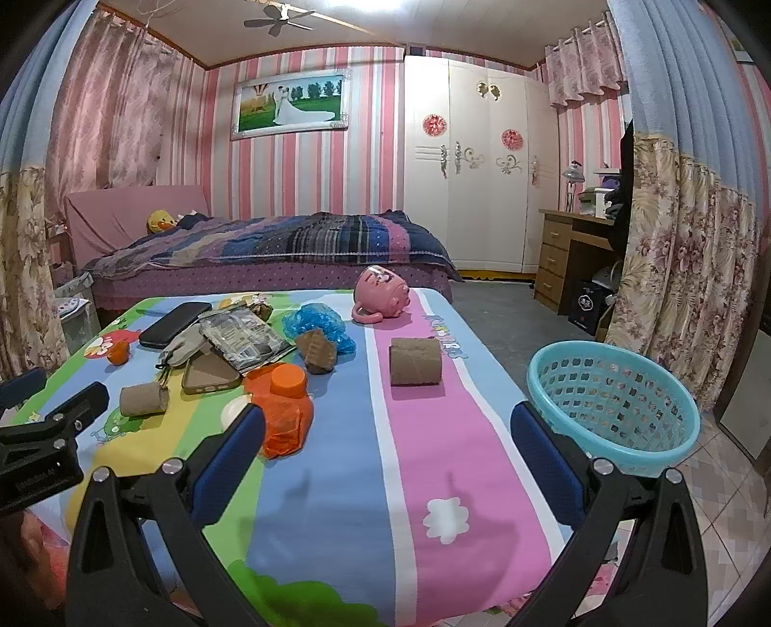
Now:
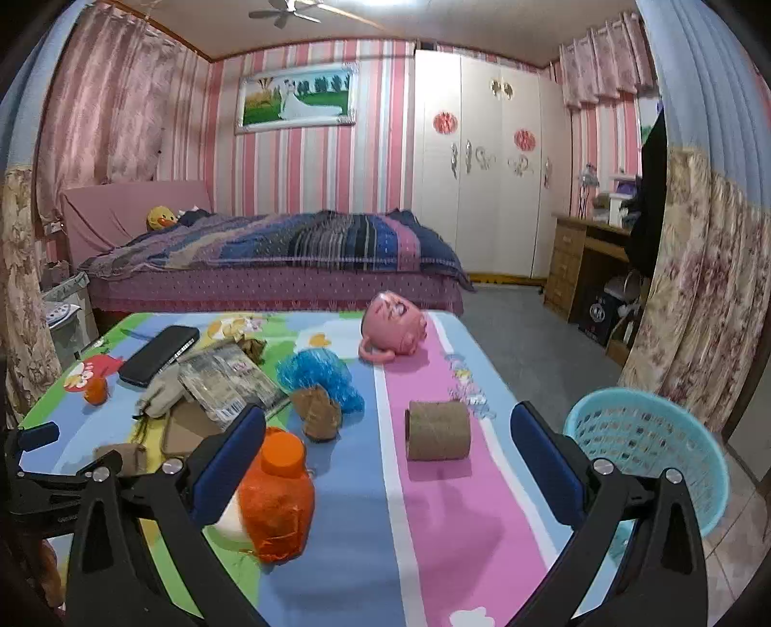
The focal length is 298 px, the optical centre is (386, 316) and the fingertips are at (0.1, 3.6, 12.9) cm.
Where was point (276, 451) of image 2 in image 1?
[282, 376]
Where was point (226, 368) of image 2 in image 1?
[240, 323]
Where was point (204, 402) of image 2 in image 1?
[222, 347]
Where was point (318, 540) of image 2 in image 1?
[316, 441]
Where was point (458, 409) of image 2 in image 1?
[431, 342]
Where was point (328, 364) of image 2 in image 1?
[326, 315]
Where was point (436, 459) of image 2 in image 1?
[415, 384]
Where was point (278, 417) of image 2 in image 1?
[284, 359]
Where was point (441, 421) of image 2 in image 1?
[417, 350]
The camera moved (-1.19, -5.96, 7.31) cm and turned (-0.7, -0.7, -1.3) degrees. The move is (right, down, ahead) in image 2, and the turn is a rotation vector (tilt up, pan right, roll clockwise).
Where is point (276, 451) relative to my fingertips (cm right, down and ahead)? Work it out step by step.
Match in image 1: (282, 376)
Lens distortion: too large to triangulate
Depth by eye ≈ 22.7 cm
Right of the camera ≈ -9.6 cm
Down from the camera ≈ 11.7 cm
From the fingertips = (right, down, depth) − fingertips = (-9.6, 11.7, 22.7) − (0.1, 3.6, 12.9) = (-9.7, 8.1, 9.8) cm
Between the fingers? no
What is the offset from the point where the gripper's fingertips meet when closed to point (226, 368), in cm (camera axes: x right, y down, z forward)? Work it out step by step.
Match in image 1: (240, 323)
Lens distortion: too large to triangulate
Depth by eye ≈ 30.4 cm
Right of the camera ≈ -18.4 cm
Down from the camera ≈ 6.0 cm
From the fingertips = (right, down, depth) − fingertips = (-18.4, 6.0, 30.4) − (0.1, 3.6, 12.9) = (-18.5, 2.4, 17.5) cm
Between the fingers? no
